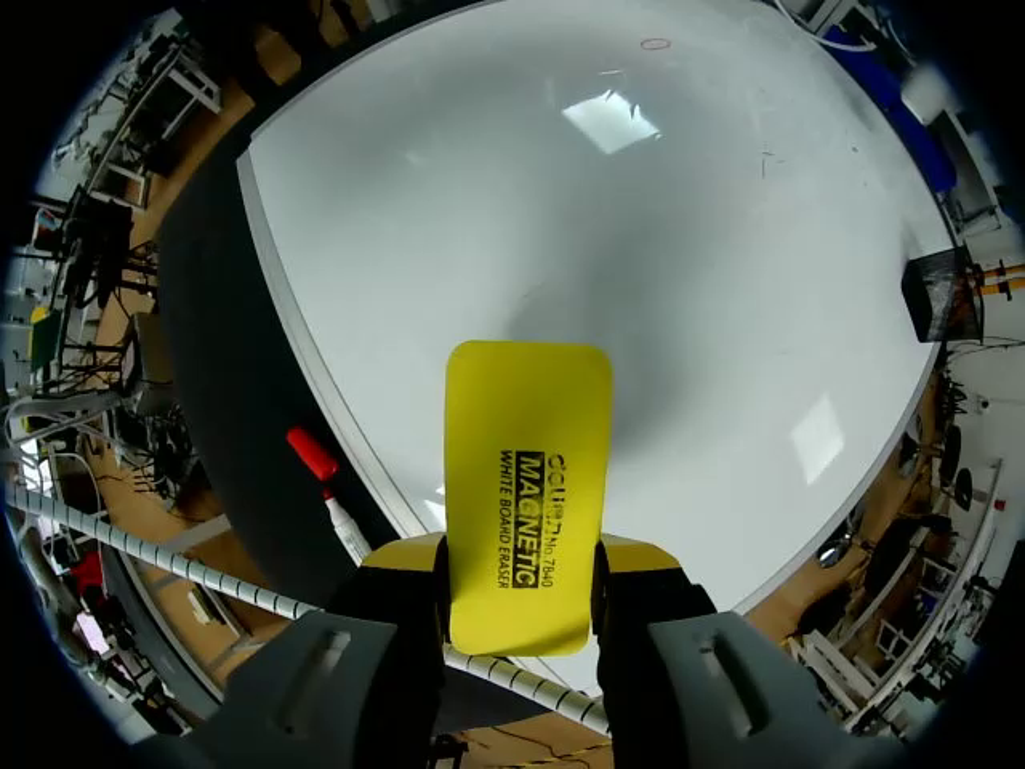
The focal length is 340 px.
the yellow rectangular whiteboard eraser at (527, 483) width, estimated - 4.4 centimetres
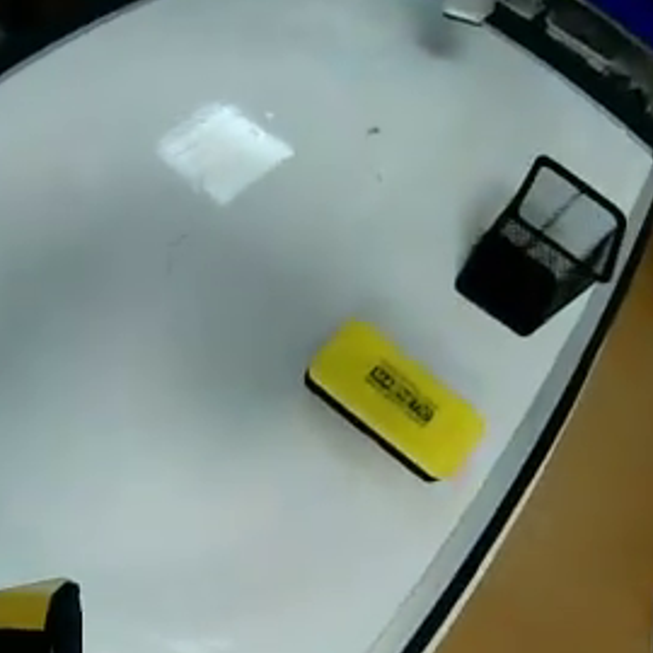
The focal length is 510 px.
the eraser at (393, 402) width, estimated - 5.3 centimetres
